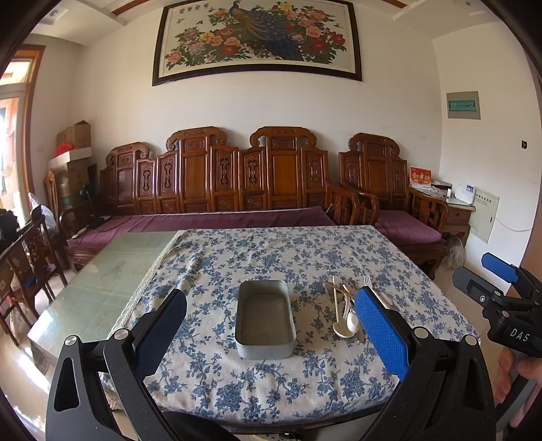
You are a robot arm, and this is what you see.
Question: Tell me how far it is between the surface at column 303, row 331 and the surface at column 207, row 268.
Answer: Roughly 39 centimetres

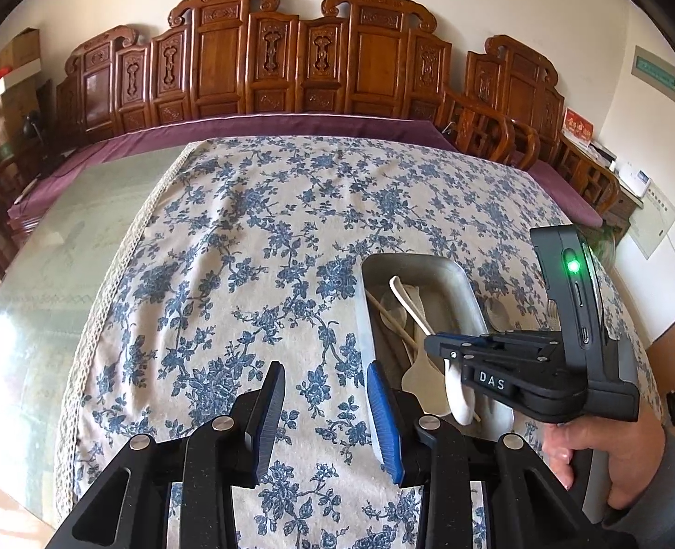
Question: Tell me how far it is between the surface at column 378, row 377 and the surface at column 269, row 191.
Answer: Roughly 41 centimetres

